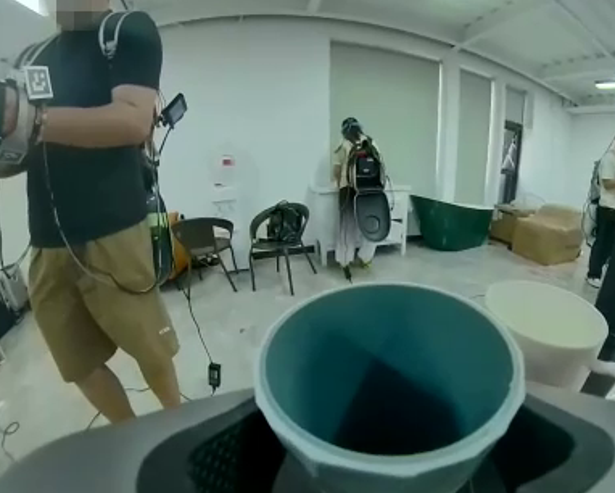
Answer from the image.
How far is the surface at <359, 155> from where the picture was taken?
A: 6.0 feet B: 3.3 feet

A

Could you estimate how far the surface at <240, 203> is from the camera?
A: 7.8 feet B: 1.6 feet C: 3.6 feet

A

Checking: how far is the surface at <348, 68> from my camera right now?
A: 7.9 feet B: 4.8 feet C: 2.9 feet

A

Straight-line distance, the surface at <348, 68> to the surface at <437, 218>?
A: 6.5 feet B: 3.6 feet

A

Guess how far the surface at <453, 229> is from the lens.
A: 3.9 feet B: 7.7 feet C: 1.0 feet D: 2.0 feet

B

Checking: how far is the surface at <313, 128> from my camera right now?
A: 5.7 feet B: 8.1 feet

B

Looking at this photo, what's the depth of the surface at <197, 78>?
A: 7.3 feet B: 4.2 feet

A

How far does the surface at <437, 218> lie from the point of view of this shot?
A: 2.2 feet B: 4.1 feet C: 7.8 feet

C

